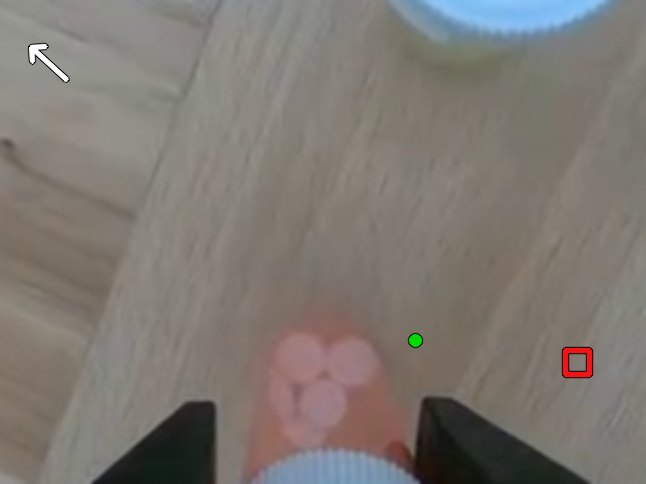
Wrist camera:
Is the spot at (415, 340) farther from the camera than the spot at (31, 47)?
Nope
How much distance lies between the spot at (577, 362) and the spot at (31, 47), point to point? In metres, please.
0.136
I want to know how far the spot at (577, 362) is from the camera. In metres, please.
0.142
